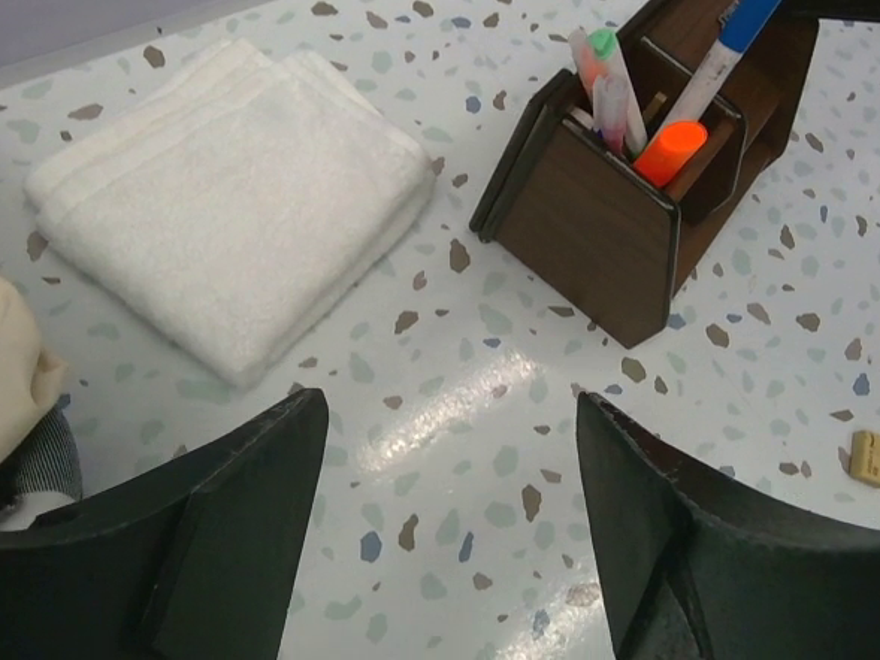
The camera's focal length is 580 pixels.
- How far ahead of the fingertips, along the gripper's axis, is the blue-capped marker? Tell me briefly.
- 194 millimetres forward.
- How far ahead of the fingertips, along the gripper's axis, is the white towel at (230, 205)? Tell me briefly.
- 194 millimetres forward.
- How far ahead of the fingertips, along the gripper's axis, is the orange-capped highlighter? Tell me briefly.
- 154 millimetres forward.
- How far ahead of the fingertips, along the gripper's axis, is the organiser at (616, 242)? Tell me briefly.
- 156 millimetres forward.
